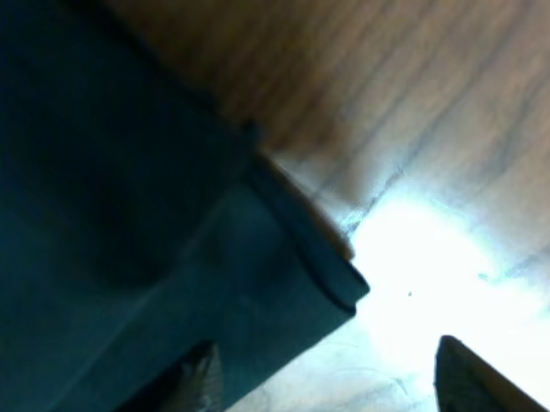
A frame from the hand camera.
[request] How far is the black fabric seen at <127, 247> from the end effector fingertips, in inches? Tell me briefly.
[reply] The black fabric seen at <127, 247> is located 3 inches from the end effector's fingertips.
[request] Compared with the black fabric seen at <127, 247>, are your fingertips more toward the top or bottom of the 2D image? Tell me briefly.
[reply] The fingertips are closer to the bottom edge than the black fabric seen at <127, 247>.
